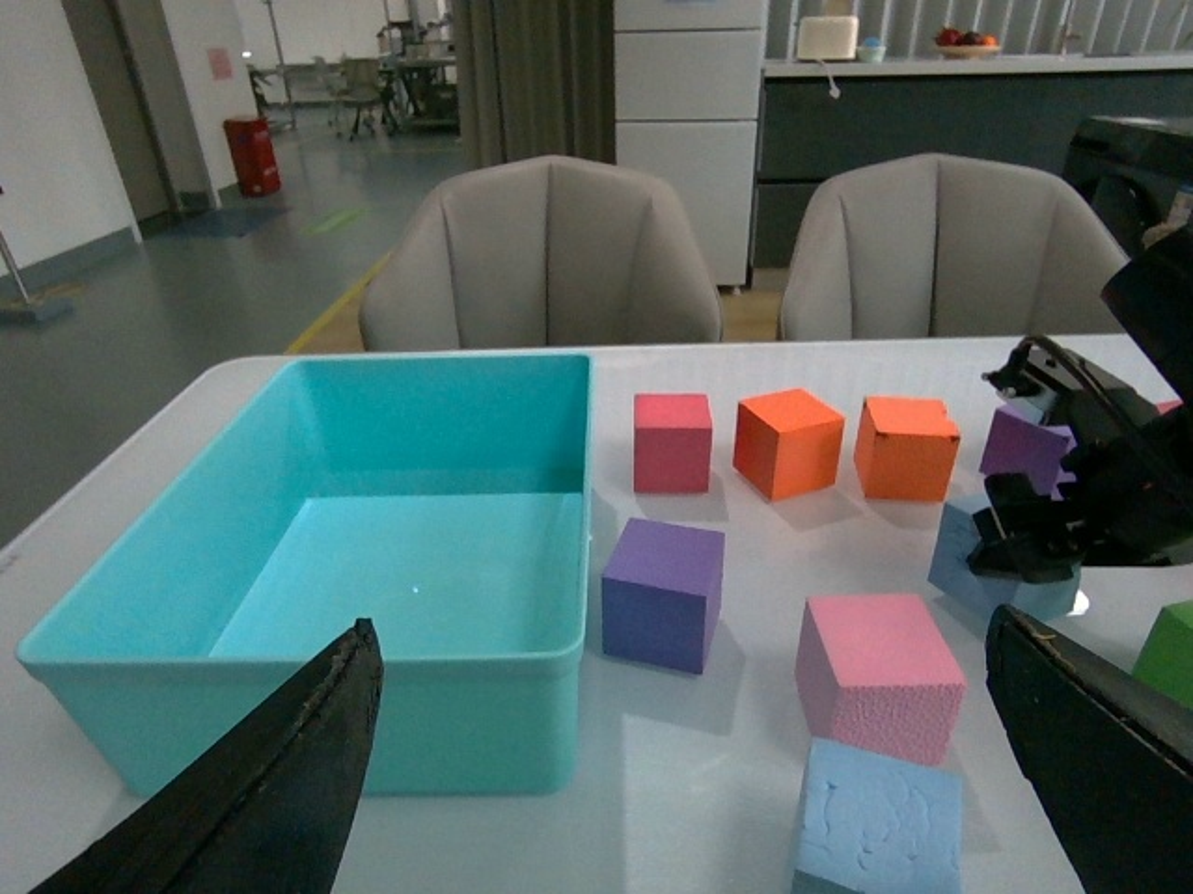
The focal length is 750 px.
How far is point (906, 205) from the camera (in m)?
1.029
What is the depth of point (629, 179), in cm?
102.1
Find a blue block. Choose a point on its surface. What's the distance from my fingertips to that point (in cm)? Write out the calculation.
Where the fingertips would meet: at (661, 614), depth ~ 10.2 cm
Blue block: at (880, 818), depth ~ 27.5 cm
Ahead = object depth - fingertip depth = 27.5 - 10.2 = 17.3 cm
Right of the fingertips ~ 9.7 cm
Down from the fingertips ~ 11.3 cm
Total distance = sqrt(ahead**2 + right**2 + down**2) = sqrt(17.3**2 + 9.7**2 + 11.3**2) = 22.8 cm
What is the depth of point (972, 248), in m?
1.028
